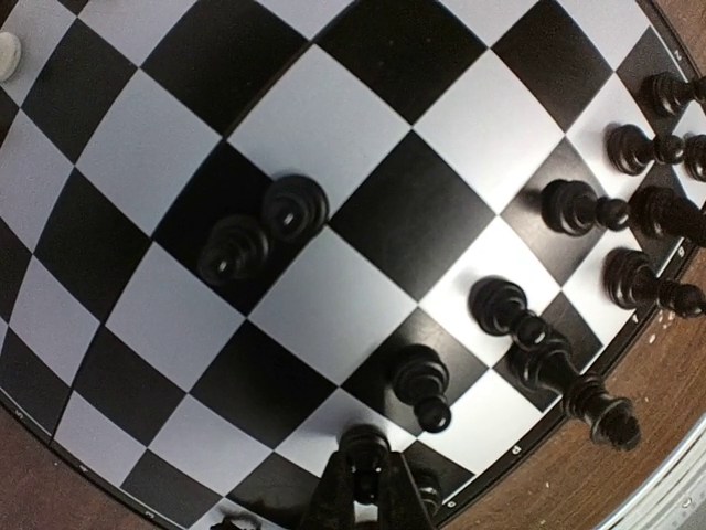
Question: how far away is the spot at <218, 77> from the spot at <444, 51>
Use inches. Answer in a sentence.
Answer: The direct distance between the spot at <444, 51> and the spot at <218, 77> works out to 2.2 in.

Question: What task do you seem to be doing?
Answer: I seem to be picking up or placing a black chess piece on the board.

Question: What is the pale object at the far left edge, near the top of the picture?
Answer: A white, rounded piece, probably a chess piece

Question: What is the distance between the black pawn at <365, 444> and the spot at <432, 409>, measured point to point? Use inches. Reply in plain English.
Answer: Straight-line distance, the black pawn at <365, 444> to the spot at <432, 409>: 1.1 in.

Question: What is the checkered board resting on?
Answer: A brown wooden surface

